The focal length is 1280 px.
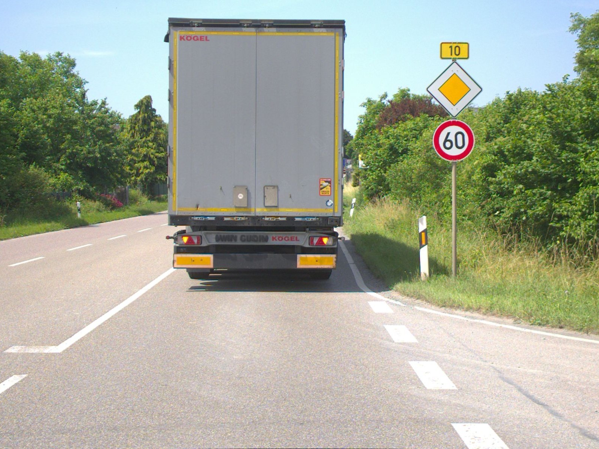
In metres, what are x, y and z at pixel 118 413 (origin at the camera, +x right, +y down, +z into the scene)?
(-1.23, 1.28, 8.75)

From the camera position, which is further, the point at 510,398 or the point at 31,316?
the point at 31,316

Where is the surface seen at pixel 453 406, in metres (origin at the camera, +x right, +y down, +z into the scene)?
(1.09, 1.29, 9.10)

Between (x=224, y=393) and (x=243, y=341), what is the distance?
306cm

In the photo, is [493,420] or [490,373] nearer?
[493,420]

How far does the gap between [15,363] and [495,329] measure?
538 cm

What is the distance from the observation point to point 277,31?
712 inches

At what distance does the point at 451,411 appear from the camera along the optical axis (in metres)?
9.03

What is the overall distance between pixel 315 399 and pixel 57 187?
152 ft

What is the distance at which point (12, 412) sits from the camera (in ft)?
28.7

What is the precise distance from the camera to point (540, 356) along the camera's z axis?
1185 cm

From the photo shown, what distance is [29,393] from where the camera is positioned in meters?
9.55

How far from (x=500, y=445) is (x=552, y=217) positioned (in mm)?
21121

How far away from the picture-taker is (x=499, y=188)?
101 ft

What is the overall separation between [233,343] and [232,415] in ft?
13.6

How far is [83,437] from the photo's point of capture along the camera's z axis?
7819 millimetres

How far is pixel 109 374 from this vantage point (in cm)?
1050

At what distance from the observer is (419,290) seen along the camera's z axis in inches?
701

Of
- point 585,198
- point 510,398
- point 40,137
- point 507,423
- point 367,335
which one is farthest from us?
point 40,137

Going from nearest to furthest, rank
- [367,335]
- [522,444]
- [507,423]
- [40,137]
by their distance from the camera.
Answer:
[522,444] < [507,423] < [367,335] < [40,137]

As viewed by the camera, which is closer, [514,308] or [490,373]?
[490,373]

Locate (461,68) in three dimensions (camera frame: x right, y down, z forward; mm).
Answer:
(2573, -2474, 20433)

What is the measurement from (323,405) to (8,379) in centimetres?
272
